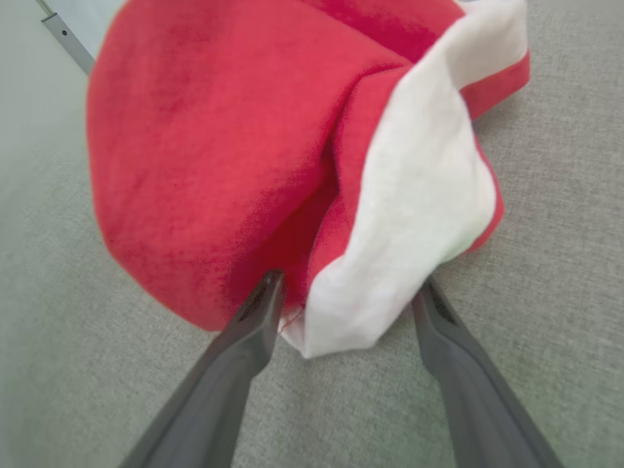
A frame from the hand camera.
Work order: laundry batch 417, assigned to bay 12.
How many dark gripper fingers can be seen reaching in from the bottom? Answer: Two dark gripper fingers can be seen.
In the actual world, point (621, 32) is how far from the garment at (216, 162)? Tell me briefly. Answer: The distance from point (621, 32) to the garment at (216, 162) is 218mm.
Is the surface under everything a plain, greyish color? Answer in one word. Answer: Yes
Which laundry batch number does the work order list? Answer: Batch 417
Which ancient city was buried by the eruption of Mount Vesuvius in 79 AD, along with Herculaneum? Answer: Pompeii was buried by the eruption along with Herculaneum.
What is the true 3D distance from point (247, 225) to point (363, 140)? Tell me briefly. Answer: The vector from point (247, 225) to point (363, 140) has a length of 37mm.
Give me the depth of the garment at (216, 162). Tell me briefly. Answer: In this image, the depth of the garment at (216, 162) is roughly 91mm.
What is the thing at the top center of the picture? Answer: It is a crumpled piece of red and white fabric.
